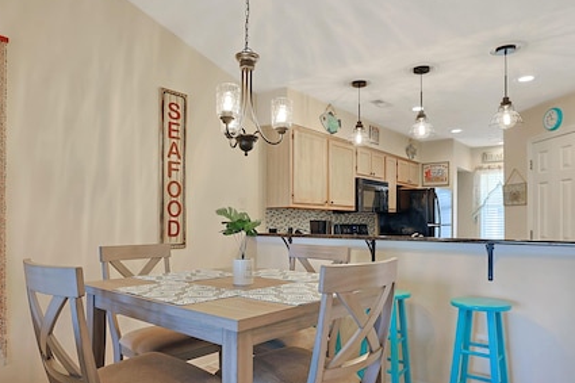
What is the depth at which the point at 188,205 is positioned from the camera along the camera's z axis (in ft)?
10.9

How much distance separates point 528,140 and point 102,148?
4491 mm

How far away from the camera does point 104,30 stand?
2.82 metres

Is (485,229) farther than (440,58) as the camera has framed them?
Yes

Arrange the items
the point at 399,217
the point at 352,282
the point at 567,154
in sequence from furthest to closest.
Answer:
the point at 399,217 → the point at 567,154 → the point at 352,282

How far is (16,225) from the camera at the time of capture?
2312mm

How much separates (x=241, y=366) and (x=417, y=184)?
229 inches

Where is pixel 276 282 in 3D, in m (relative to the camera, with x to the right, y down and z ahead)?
(-0.06, 0.44, 2.07)

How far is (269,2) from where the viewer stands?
2.90 metres

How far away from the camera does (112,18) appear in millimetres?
2872

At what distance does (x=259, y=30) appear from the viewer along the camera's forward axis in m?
3.19

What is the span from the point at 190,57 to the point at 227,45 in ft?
1.02

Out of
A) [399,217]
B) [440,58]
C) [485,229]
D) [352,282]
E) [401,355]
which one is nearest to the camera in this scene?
[352,282]

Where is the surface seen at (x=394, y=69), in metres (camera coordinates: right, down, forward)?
(0.87, -0.99, 3.70)

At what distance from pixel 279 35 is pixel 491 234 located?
18.7 feet

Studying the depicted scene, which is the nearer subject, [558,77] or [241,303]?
[241,303]

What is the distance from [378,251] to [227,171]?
144 cm

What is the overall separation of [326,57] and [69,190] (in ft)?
6.98

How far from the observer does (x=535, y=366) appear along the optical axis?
248cm

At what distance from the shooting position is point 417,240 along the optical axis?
9.50 ft

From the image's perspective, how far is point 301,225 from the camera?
183 inches

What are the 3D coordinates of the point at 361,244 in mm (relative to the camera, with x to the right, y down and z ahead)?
(539, 394, 3175)

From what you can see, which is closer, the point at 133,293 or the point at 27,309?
the point at 133,293
